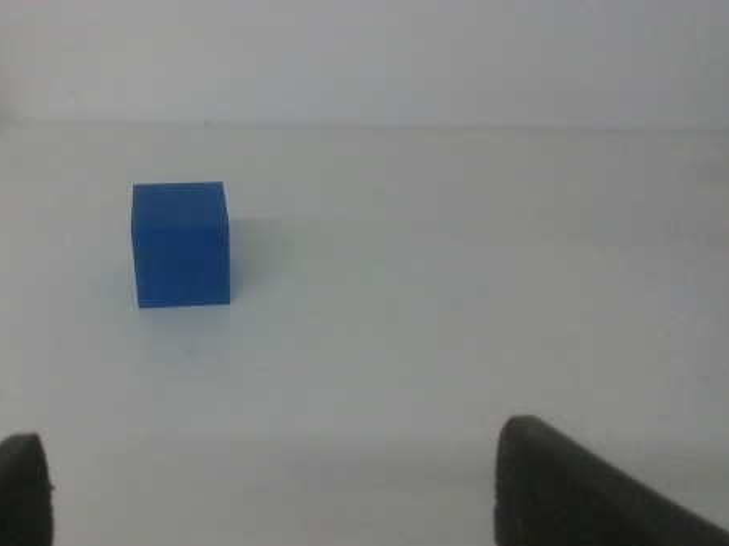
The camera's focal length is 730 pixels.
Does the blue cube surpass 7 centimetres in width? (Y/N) N
